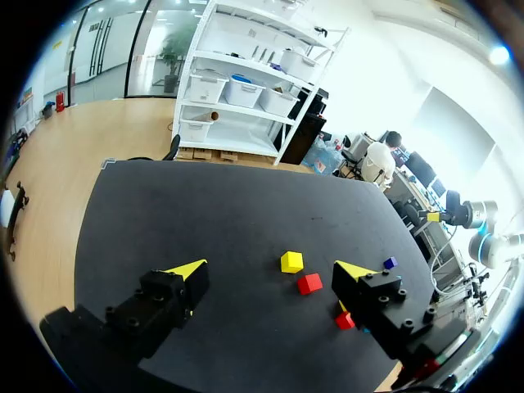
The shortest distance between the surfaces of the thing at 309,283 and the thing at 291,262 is 0.6 inches.
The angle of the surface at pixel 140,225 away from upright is 90 deg.
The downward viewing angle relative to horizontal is 41 deg.
